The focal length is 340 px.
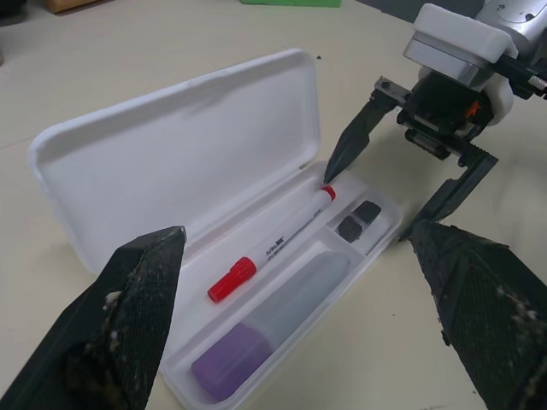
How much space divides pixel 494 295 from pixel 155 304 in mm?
70

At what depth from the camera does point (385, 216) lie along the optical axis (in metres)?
0.275

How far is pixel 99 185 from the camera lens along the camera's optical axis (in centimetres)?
16.6

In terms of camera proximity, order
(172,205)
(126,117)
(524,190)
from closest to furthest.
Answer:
(126,117), (172,205), (524,190)

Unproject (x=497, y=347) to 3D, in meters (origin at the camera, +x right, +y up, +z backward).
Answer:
(0.044, -0.028, -0.066)

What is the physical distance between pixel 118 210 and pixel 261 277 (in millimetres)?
97

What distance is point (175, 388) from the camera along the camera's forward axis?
175mm

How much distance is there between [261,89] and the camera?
0.226 metres

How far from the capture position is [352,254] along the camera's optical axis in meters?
0.244

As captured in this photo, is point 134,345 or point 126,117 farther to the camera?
point 126,117

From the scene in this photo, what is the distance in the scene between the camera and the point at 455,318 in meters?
0.078

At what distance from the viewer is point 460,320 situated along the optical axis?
77 millimetres

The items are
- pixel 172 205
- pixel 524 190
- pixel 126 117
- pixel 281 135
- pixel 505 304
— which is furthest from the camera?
pixel 524 190

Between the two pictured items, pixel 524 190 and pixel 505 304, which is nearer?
pixel 505 304

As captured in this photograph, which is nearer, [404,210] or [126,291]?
[126,291]

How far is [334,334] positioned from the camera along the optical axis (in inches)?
8.08

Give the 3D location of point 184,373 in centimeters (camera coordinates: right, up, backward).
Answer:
(-4.7, -8.9, -18.0)

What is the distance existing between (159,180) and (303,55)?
138mm

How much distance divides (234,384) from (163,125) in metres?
0.141

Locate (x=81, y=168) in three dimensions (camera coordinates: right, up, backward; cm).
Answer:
(-8.8, 1.8, -15.7)

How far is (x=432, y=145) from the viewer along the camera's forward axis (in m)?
0.244

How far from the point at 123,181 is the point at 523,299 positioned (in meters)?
0.170
